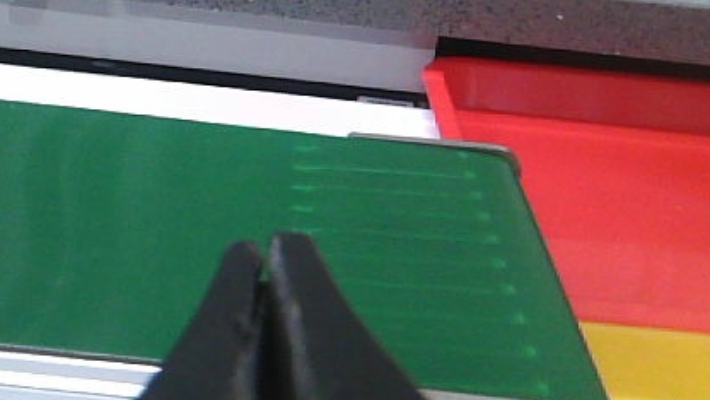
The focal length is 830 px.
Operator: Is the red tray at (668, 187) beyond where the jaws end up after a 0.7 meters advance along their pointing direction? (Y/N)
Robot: N
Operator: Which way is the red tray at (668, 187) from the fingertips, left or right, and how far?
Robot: 0.240 meters to the right
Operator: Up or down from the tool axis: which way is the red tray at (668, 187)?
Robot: down
